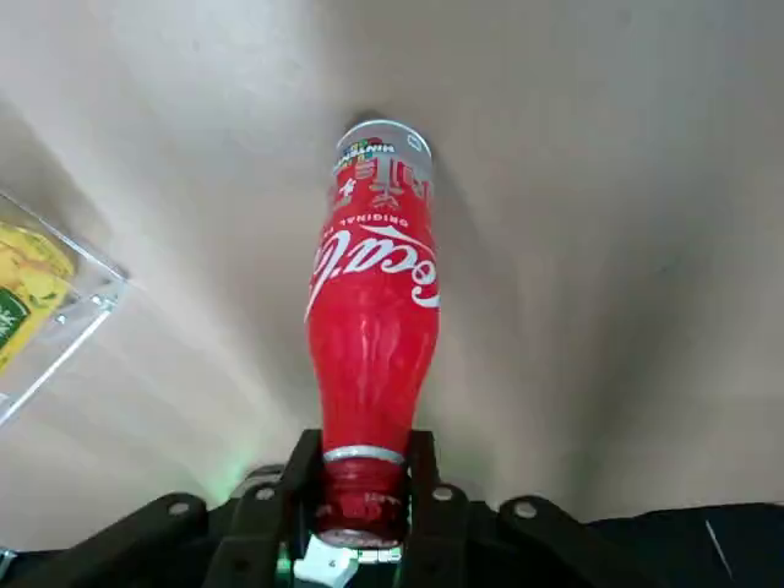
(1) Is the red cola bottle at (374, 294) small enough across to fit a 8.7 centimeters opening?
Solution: Yep
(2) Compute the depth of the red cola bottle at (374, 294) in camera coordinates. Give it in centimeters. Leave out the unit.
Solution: 16
